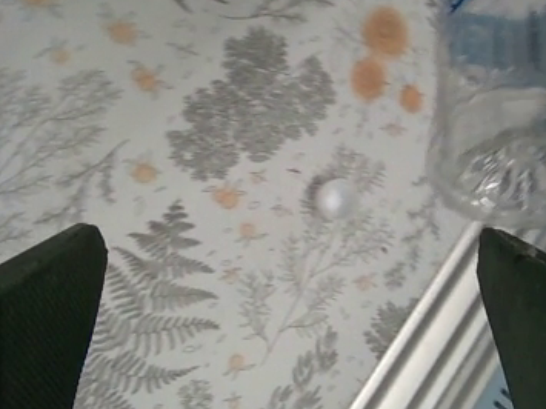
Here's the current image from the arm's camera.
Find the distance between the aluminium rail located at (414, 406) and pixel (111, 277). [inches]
Looks like 9.6 inches.
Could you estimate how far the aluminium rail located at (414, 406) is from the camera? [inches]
Around 18.1 inches.
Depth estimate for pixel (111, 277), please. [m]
It's 0.392 metres away.
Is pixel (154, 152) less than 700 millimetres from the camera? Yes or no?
Yes.
